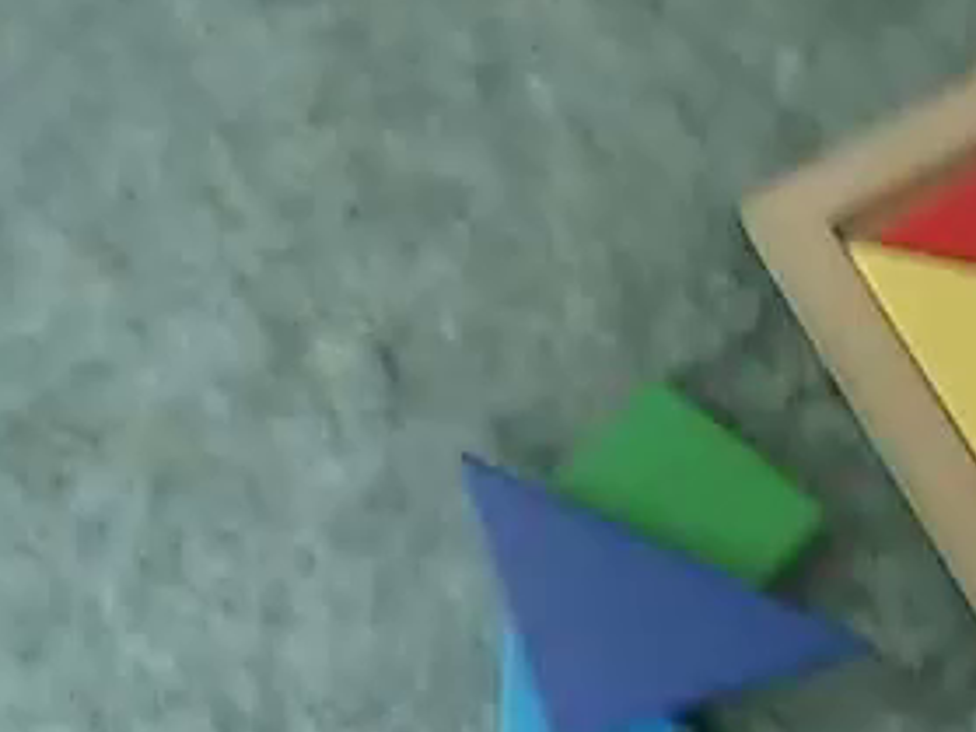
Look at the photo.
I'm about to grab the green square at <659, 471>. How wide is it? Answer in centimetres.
2.0cm.
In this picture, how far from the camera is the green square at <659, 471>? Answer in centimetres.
24.4cm.
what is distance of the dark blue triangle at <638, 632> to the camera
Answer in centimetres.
23.0cm.
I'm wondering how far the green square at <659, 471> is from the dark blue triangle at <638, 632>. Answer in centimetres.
2.8cm.
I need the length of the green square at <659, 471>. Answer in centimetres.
3.5cm.
